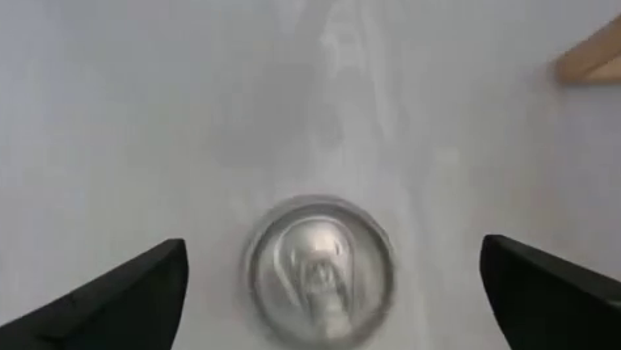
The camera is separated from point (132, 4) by 30.7 centimetres.
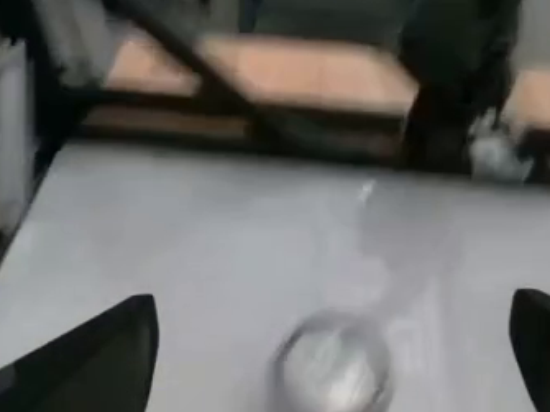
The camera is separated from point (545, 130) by 53.6 centimetres.
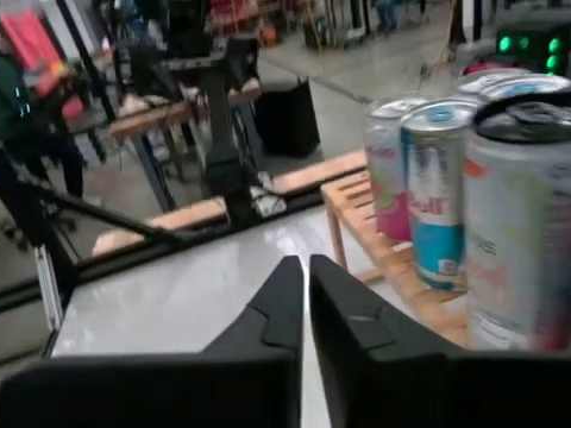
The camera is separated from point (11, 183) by 63.4 centimetres.
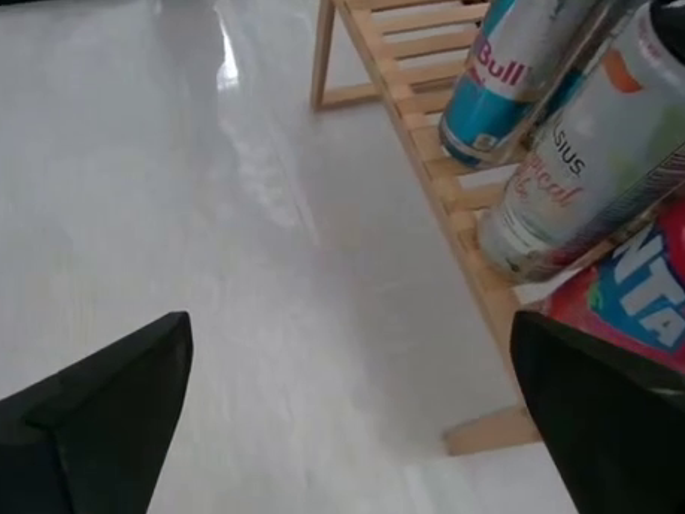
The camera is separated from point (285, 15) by 62.0 centimetres.
